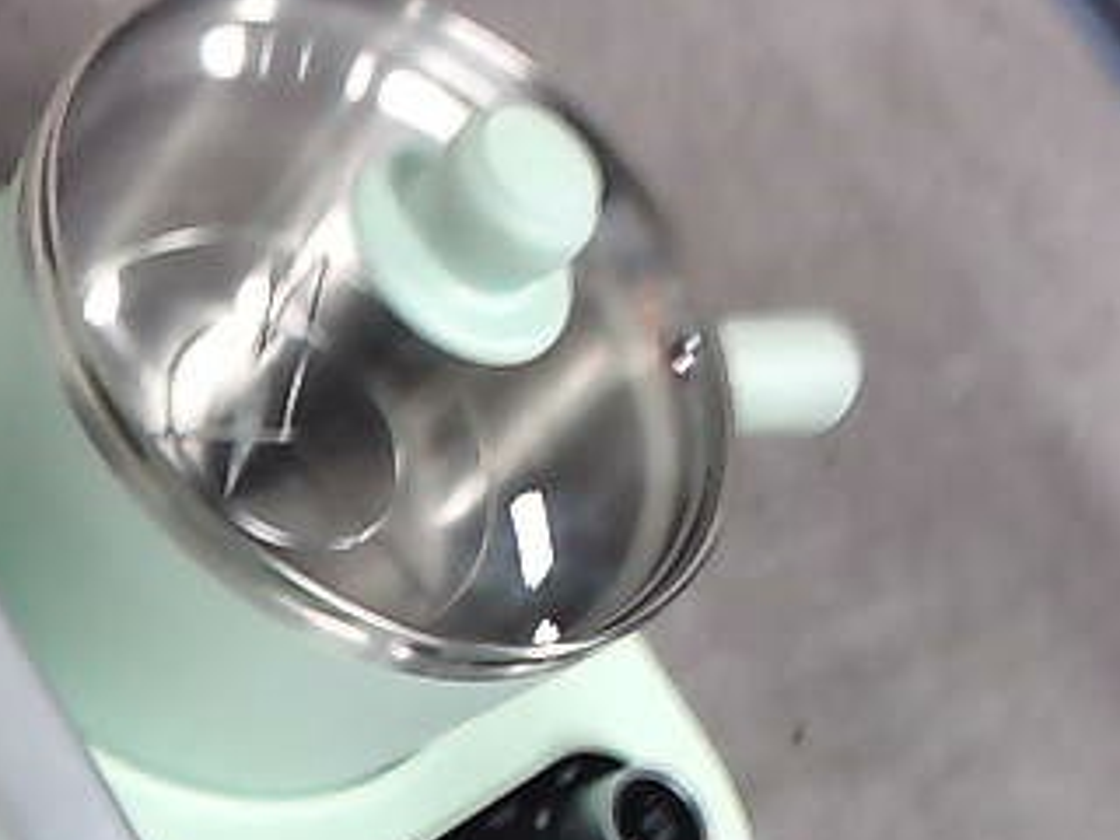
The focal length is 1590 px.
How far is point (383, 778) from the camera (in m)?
0.38
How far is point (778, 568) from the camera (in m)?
0.56
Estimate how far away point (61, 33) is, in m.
0.50
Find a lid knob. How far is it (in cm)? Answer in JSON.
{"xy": [474, 222], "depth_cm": 28.2}
